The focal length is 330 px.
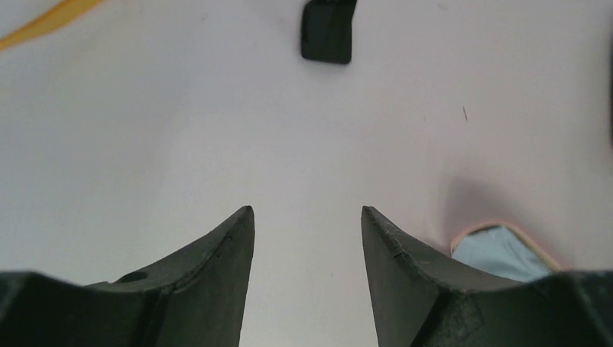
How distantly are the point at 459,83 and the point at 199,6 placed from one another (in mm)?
241

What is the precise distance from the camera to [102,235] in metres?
0.240

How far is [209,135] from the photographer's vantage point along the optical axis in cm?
26.1

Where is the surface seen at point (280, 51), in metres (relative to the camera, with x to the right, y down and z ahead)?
(-0.022, -0.103, 0.279)

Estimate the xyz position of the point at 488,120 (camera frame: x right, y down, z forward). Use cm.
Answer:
(17.4, -5.1, 31.1)

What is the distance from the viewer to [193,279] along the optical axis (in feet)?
0.235

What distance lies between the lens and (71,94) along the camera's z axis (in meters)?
0.245

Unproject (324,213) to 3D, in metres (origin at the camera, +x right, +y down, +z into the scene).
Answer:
(0.015, 0.033, 0.273)

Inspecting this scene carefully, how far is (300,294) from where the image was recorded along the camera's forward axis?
26.3 centimetres

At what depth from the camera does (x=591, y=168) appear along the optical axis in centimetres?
32.9

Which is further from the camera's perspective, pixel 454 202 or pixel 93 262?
pixel 454 202

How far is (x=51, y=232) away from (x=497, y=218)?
0.366 meters

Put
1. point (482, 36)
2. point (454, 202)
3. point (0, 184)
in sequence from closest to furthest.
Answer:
point (0, 184), point (454, 202), point (482, 36)

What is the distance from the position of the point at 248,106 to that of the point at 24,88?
15.9 centimetres

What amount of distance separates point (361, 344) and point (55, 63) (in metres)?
0.322

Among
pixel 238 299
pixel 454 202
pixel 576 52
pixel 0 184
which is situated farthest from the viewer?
pixel 576 52

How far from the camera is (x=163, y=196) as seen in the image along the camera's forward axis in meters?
0.250

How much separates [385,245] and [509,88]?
0.303 metres

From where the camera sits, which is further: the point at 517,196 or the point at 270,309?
the point at 517,196

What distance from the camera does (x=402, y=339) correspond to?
0.079m

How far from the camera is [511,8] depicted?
0.330 m

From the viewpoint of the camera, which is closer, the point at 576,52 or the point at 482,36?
the point at 482,36

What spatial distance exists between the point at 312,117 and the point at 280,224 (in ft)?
0.304
